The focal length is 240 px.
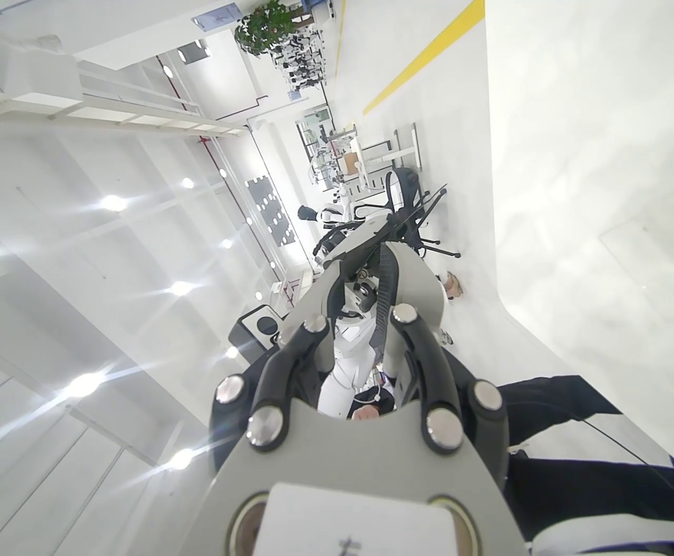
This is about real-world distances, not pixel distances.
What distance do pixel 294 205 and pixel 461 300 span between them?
5.812 meters

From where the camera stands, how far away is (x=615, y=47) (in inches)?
8.28

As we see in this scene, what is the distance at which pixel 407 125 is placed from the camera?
2.598 m

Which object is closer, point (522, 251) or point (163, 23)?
point (522, 251)

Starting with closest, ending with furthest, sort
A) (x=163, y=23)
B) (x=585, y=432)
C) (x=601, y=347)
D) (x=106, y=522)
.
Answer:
1. (x=601, y=347)
2. (x=585, y=432)
3. (x=106, y=522)
4. (x=163, y=23)

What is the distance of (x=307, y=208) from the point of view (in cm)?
279.2

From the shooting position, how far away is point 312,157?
6.565m

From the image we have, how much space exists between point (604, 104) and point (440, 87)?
1.919 metres

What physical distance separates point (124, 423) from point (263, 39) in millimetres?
6696

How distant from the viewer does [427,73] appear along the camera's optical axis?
6.107 feet

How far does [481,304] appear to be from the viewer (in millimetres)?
2046

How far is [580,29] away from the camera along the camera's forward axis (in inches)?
9.20

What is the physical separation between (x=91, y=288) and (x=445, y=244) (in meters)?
4.829

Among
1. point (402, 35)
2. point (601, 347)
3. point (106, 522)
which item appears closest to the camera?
point (601, 347)

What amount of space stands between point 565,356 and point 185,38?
6473mm

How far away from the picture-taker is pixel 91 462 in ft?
10.345

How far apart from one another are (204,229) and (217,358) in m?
2.832

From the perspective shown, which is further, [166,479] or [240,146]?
[240,146]

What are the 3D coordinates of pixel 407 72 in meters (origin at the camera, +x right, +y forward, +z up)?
(0.472, 2.213, 1.769)

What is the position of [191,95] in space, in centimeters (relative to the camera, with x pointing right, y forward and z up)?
(-419.8, 595.1, 417.2)

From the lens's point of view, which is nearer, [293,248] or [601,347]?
[601,347]

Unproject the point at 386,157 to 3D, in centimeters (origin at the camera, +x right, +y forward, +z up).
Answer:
(32.2, 256.3, 112.7)

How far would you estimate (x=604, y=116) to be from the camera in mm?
236
